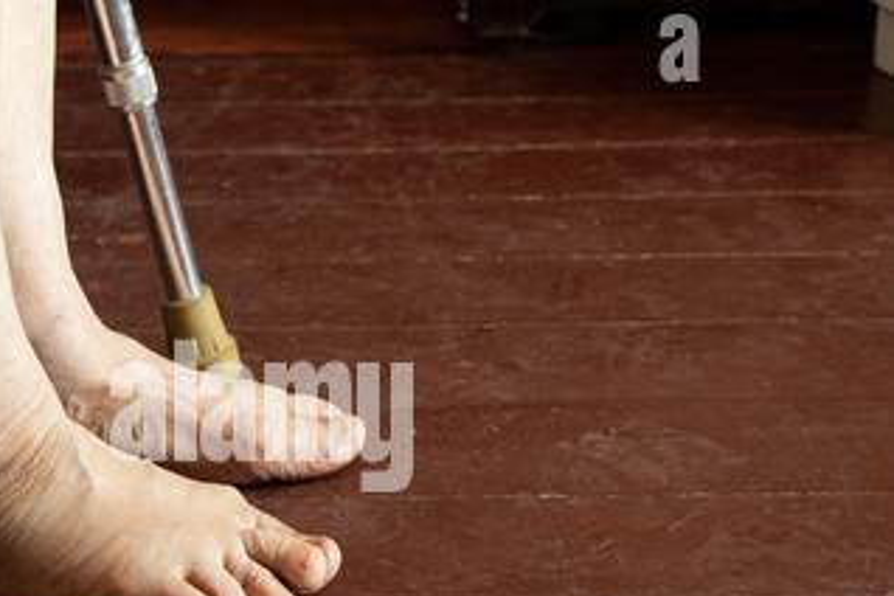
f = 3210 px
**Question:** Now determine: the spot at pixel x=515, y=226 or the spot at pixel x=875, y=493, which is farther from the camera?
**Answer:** spot at pixel x=515, y=226

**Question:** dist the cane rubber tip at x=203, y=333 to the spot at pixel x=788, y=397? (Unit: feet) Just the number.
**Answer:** 1.1

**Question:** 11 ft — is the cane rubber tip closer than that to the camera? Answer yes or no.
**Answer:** yes

